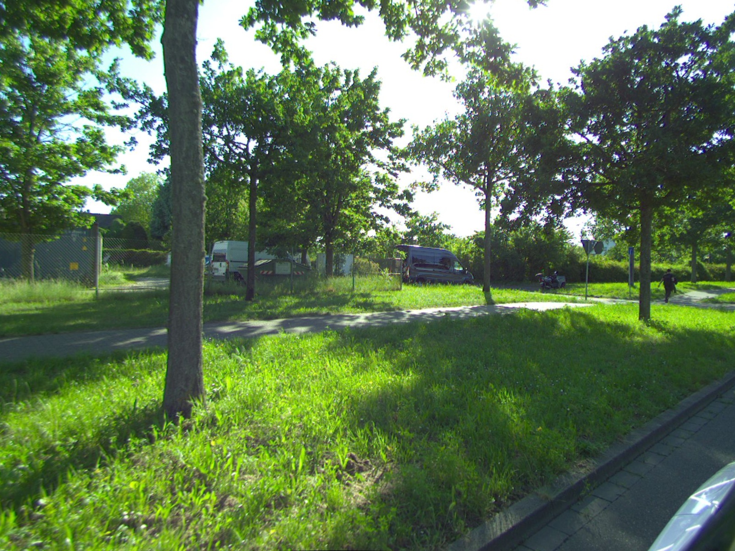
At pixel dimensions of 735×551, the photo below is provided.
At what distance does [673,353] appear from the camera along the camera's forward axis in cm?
732

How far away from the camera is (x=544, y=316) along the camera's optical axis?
11637 mm

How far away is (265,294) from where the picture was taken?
1457cm

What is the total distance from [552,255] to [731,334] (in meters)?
32.7

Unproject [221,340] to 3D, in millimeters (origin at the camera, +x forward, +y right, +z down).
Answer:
(6424, -2090, 901)

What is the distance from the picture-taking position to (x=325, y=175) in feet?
45.2

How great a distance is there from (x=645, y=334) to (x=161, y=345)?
9.52 metres

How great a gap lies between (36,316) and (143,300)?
353 centimetres

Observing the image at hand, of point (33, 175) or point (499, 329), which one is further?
point (33, 175)

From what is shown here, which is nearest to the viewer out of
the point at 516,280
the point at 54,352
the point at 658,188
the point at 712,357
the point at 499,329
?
the point at 54,352

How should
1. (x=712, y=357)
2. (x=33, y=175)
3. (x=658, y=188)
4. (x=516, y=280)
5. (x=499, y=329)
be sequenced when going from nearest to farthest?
(x=712, y=357), (x=499, y=329), (x=658, y=188), (x=33, y=175), (x=516, y=280)

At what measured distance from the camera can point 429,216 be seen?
158 ft

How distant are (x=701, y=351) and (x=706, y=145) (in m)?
5.05

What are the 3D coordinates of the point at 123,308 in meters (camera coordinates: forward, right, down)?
(10.16, -5.62, 0.74)

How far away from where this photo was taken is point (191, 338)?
7.23m

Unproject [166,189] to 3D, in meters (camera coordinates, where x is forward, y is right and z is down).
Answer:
(61.51, -27.89, -11.42)

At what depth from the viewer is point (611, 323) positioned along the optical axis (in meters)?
11.3

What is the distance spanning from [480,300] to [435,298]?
1619 millimetres

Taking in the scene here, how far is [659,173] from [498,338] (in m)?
4.53

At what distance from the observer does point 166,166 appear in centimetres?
1150

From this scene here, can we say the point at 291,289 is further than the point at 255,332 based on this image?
Yes

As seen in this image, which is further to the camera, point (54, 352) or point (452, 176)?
point (452, 176)

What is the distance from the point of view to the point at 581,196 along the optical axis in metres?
13.0
